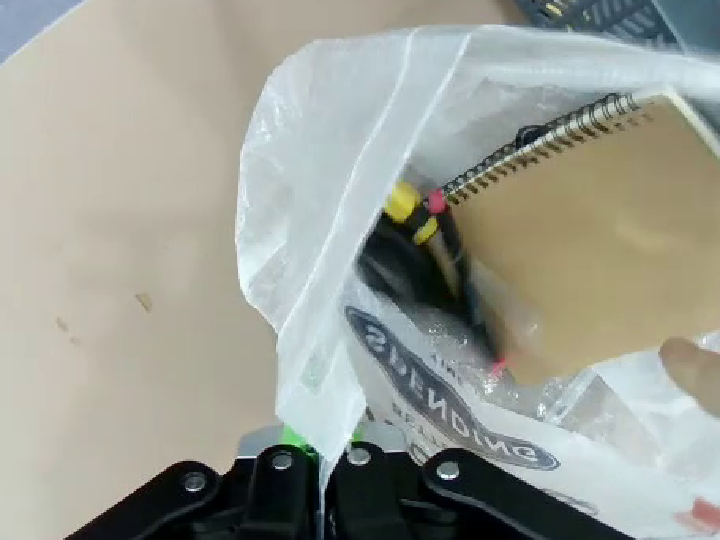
If you stretched a string from the spot at pixel <193, 316> straight to the spot at pixel <283, 472>, how long would it be?
approximately 26.4 centimetres

If you stretched a string from the spot at pixel <234, 19> straight to the spot at pixel <142, 270>, how long would it be?
approximately 17.2 centimetres

If you stretched a string from the spot at pixel <11, 48> straight to the spot at pixel <95, 395>, how long would it be?
approximately 119.4 centimetres

Looking at this photo, what's the depth of the spot at pixel <127, 539>?
approximately 8.5 centimetres

distance camera the spot at pixel <142, 270>
approximately 34.3 centimetres

Which is closer to where the photo was taken from, the spot at pixel <234, 19> or the spot at pixel <11, 48>?
the spot at pixel <234, 19>

